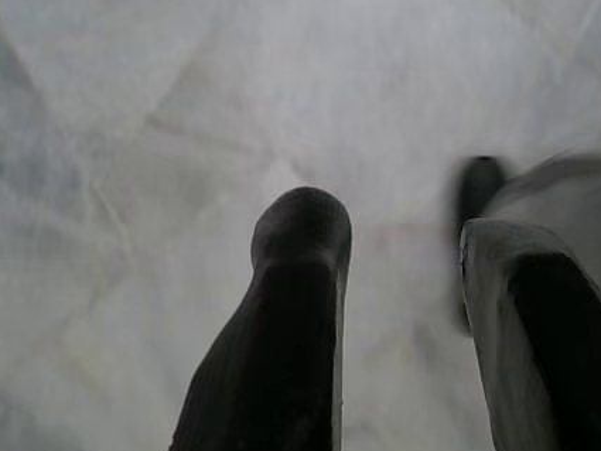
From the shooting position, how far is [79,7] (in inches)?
24.73

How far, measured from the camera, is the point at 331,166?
1.998 feet

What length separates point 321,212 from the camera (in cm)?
9.1

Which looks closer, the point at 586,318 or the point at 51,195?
the point at 586,318

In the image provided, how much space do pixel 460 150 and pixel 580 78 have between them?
139mm

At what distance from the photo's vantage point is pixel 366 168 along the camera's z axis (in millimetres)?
602

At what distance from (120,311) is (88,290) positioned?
0.149 ft

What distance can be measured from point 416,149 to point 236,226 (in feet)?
0.702

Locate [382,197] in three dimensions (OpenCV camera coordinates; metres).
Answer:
(0.088, -0.030, 0.604)

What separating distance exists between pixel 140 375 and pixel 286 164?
0.312m

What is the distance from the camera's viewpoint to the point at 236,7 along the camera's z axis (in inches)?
23.40

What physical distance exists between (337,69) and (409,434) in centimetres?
41.7

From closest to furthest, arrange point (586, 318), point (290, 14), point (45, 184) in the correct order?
point (586, 318), point (290, 14), point (45, 184)

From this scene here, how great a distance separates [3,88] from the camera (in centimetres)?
66.5

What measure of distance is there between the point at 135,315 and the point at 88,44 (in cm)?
30.7

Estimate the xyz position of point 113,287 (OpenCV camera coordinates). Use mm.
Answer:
(-213, 71, 692)

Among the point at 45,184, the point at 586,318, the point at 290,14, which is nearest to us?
the point at 586,318

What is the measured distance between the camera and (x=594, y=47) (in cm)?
53.0

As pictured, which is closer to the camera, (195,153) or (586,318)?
(586,318)

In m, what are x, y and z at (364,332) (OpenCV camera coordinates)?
(0.072, 0.120, 0.641)

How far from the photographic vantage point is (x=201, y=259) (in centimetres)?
65.9

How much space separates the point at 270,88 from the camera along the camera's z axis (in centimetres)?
60.5

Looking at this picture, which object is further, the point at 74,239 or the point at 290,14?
the point at 74,239
